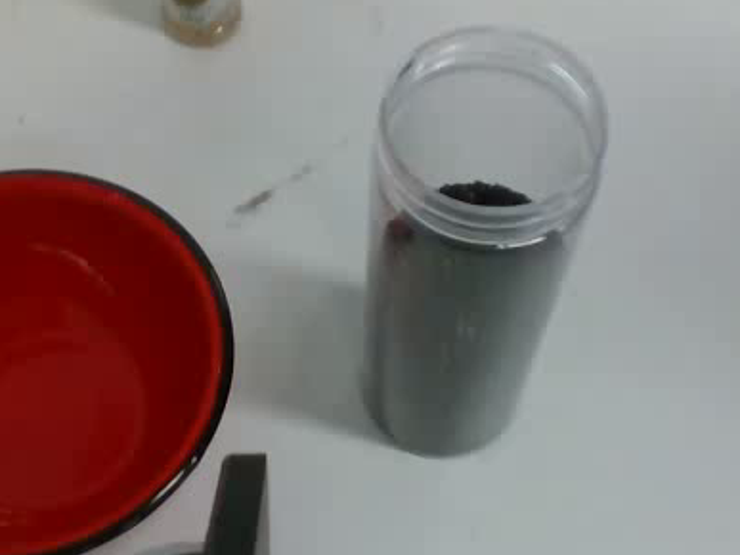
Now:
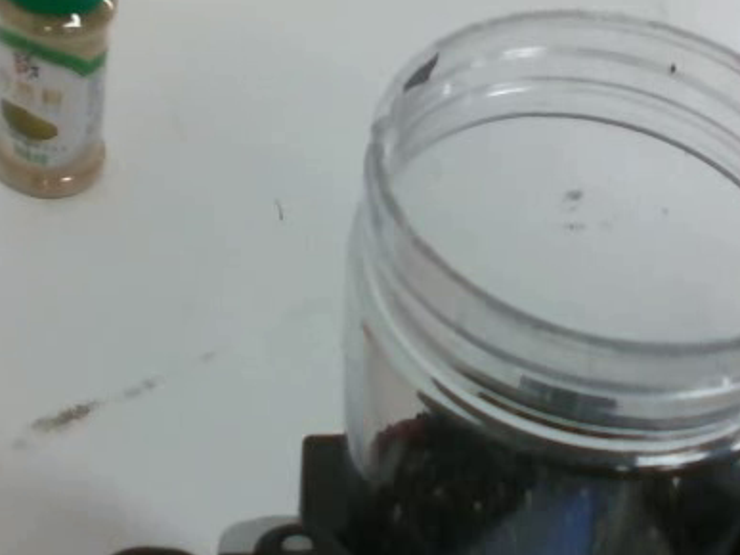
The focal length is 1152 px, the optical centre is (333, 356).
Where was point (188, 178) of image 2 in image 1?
[305, 8]
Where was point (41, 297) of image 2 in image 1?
[220, 120]
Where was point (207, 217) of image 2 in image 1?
[324, 36]
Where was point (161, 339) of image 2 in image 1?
[308, 135]
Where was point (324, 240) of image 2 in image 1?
[414, 36]
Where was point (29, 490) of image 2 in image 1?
[242, 254]
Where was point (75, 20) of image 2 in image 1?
out of view
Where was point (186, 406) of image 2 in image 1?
[335, 179]
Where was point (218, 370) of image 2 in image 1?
[353, 150]
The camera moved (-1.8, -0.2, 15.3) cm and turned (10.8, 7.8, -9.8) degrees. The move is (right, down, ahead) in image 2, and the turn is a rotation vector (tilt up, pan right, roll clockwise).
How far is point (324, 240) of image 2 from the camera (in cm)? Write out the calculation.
Same point in image 1: (414, 36)
Lens distortion: small
With the camera's turn undone = (414, 36) rotated by (-10.8, -7.8, 9.8) degrees = (290, 265)
Disparity in x = 290 - 324 = -34 px
Pixels from centre = 290 - 333 = -43 px
Depth = (focal length * move right - pixels from centre * move ahead) / disparity = (1152 * (-1.8) - (-43) * 15.3) / (-34) = (-2073.6 - (-657.9)) / (-34) = -1415.7 / (-34) = 41.6 cm
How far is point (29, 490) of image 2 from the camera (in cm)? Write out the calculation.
Same point in image 1: (242, 254)
Lens distortion: small
With the camera's turn undone = (242, 254) rotated by (-10.8, -7.8, 9.8) degrees = (82, 443)
Disparity in x = 82 - 29 = 53 px
Pixels from centre = 82 - 333 = -251 px
Depth = (focal length * move right - pixels from centre * move ahead) / disparity = (1152 * (-1.8) - (-251) * 15.3) / 53 = (-2073.6 - (-3840.3)) / 53 = 1766.7 / 53 = 33.3 cm
